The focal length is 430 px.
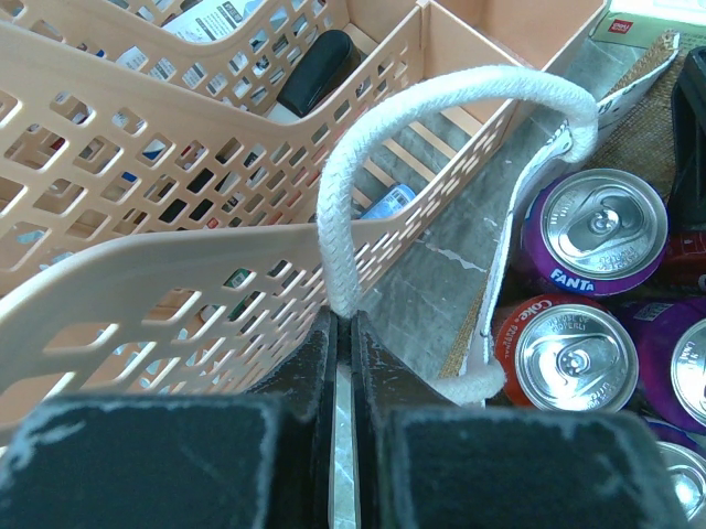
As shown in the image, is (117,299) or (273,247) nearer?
(117,299)

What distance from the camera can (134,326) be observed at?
115mm

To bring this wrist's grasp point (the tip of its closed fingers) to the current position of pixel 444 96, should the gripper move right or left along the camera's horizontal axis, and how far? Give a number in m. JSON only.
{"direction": "right", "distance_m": 0.026}

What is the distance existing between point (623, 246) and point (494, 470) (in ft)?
0.681

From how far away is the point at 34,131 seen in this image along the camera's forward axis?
13.8cm

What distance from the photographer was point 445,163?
12.97 inches

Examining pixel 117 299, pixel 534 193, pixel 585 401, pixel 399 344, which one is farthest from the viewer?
pixel 399 344

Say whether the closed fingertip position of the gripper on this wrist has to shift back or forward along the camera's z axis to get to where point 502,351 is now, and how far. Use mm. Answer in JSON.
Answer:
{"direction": "forward", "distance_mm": 60}

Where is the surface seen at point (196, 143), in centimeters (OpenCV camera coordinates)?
(-7.2, -5.7, 19.9)

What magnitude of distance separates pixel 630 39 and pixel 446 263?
0.704 ft

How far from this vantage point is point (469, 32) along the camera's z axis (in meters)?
0.251

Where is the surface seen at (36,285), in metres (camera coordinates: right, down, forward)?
(-0.062, 0.004, 0.084)

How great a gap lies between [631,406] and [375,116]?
186 mm

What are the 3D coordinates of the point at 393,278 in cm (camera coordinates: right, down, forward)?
(3.1, 0.8, 32.6)

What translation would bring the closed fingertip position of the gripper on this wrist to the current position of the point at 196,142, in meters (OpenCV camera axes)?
(-0.073, -0.076, 0.049)

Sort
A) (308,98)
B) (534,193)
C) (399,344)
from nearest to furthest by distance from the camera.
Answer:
(534,193), (308,98), (399,344)

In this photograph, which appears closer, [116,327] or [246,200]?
[116,327]

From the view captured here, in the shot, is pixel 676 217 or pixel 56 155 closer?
pixel 56 155

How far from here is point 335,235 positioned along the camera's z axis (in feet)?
0.414

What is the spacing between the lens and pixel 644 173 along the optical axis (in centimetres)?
21.8

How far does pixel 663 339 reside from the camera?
19.5cm

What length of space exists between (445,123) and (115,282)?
29.0cm

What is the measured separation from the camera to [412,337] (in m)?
0.319

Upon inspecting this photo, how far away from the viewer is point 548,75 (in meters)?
0.145

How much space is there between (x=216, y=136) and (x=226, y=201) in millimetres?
64

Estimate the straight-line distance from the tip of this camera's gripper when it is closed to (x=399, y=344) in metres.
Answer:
0.178

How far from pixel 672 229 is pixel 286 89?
24.2cm
